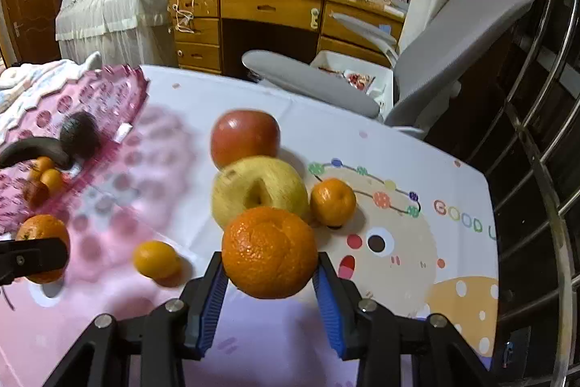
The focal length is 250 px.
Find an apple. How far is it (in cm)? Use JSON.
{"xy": [240, 133], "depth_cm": 20.5}
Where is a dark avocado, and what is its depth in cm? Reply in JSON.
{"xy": [79, 134], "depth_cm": 22.0}
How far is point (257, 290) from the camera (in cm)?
9.8
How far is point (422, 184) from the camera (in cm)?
25.5
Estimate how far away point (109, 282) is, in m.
0.174
